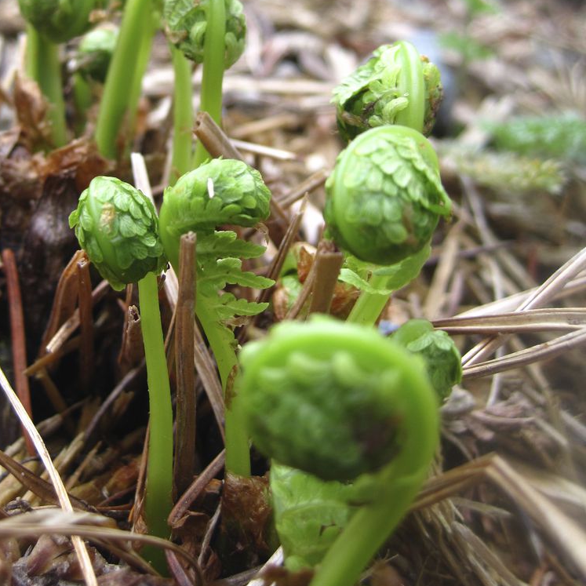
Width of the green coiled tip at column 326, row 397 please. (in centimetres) around 2.5cm
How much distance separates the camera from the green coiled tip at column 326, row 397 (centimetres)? around 16.8cm
